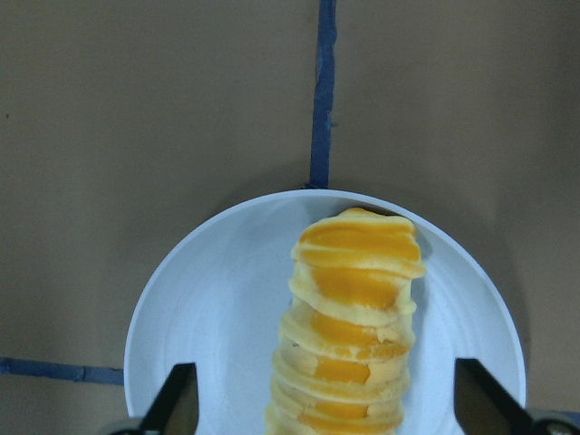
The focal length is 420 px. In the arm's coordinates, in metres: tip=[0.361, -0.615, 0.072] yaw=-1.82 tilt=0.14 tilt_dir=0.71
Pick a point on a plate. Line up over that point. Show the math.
Plate: pixel (212, 304)
Where the gripper would land: (325, 346)
Offset right in the picture ≈ -0.065 m
Offset up in the picture ≈ 0.007 m
Picture right, in the arm's axes = (cos(yaw), sin(yaw)) = (cos(-1.82), sin(-1.82)) = (-0.247, -0.969)
Picture up, in the arm's axes = (-sin(yaw), cos(yaw)) = (0.969, -0.247)
Move = offset right × picture right + offset up × picture up = -0.065 × (-0.247, -0.969) + 0.007 × (0.969, -0.247) = (0.023, 0.061) m
Goal = tip + move = (0.361, -0.615) + (0.023, 0.061) = (0.384, -0.554) m
Length of the move = √(0.023² + 0.061²) = 0.065 m
Lined up before the move (within 0.02 m)? 0.065 ≥ 0.02, so no
